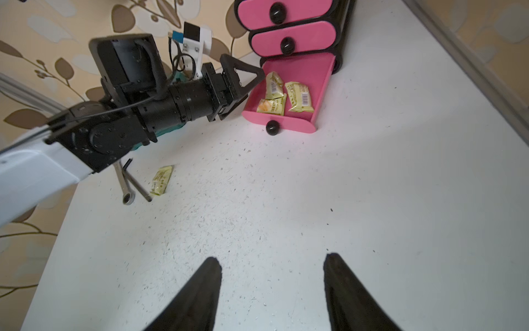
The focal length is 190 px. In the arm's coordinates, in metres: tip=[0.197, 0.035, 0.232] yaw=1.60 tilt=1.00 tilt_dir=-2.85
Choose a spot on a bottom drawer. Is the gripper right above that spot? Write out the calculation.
Bottom drawer: pixel (307, 69)
Spot straight below the gripper: (325, 267)
Offset right in the image ~ 0.014 m (measured parallel to the ground, though from here the point appears left of the landing spot)
Offset up in the image ~ 0.375 m
Image right, in the arm's axes = (cos(yaw), sin(yaw)) = (cos(1.60), sin(1.60)) = (-0.029, 1.000)
Image up, in the arm's axes = (-sin(yaw), cos(yaw)) = (-1.000, -0.029)
Move = offset right * image right + offset up * image up = 0.014 * (-0.029, 1.000) + 0.375 * (-1.000, -0.029) = (-0.375, 0.003) m
Goal = tip + move = (0.197, 0.035) + (-0.375, 0.003) = (-0.178, 0.038) m
Distance to move = sqrt((-0.375)**2 + 0.003**2) = 0.375 m
Lined up (within 0.02 m)? 0.375 >= 0.02, so no
